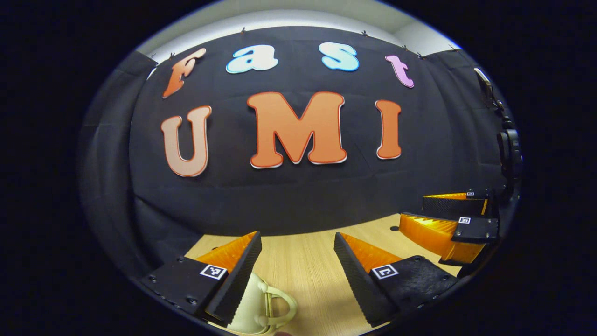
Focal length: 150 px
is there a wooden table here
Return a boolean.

True

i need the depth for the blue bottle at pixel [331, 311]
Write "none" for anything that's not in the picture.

none

